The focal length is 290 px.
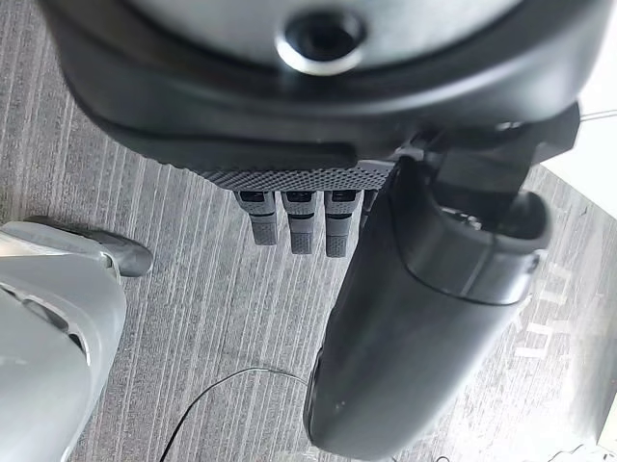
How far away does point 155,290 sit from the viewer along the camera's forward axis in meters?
0.562

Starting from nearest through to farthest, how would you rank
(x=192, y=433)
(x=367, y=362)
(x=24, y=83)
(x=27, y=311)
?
(x=367, y=362)
(x=27, y=311)
(x=24, y=83)
(x=192, y=433)

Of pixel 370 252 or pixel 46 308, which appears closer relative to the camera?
pixel 370 252

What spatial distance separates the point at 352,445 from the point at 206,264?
0.568 m

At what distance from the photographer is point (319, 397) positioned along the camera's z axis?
8.4 cm

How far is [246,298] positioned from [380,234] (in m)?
0.621

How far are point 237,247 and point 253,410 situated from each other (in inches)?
15.88

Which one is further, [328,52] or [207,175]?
[207,175]

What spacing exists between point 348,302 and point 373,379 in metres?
0.019

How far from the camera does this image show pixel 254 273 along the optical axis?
64.2cm

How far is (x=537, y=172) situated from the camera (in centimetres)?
110.1

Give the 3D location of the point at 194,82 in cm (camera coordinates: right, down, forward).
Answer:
(-2.3, -2.9, 5.2)

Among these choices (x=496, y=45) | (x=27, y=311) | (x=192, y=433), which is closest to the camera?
(x=496, y=45)

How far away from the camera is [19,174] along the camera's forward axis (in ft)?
1.495

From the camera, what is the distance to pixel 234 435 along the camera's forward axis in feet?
2.276

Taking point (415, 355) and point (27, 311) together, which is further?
point (27, 311)

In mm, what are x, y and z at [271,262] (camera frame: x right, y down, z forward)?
(-114, 42, 656)

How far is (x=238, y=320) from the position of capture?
0.646 metres

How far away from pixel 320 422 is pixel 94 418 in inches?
27.62

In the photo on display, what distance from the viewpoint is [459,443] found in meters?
1.142

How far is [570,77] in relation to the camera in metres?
0.047

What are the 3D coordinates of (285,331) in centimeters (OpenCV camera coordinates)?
(-8.7, 21.3, 70.7)

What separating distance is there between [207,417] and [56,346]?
0.588 meters
